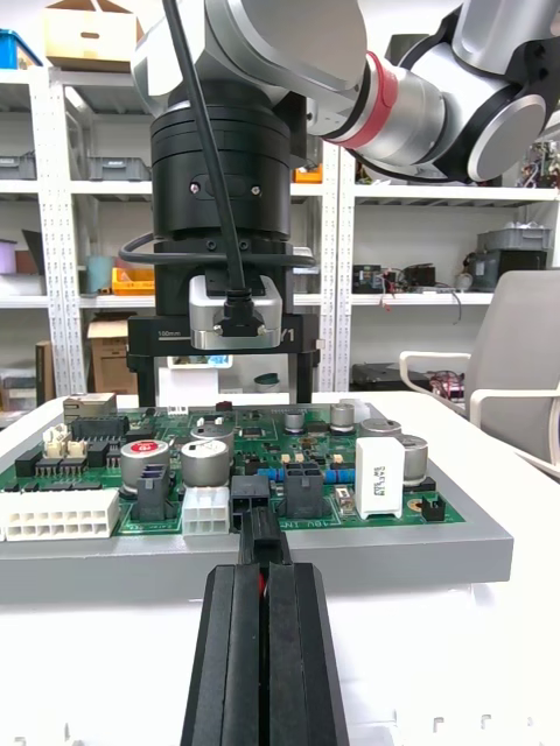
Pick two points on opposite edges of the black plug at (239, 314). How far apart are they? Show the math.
Physical size ≈ 1.9 cm
Edge pixels: (238, 291), (241, 337)
Apparent size = √((241 - 238)² + (337 - 291)²) = 46 px
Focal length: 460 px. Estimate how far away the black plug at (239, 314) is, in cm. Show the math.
Distance = focal length · physical size / apparent size = 460 · 1.9 / 46 = 19.0 cm
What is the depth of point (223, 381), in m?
2.63
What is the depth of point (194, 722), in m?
0.07
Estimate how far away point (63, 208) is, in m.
2.17
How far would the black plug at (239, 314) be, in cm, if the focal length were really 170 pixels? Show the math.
Distance = focal length · physical size / apparent size = 170 · 1.9 / 46 = 7.0 cm
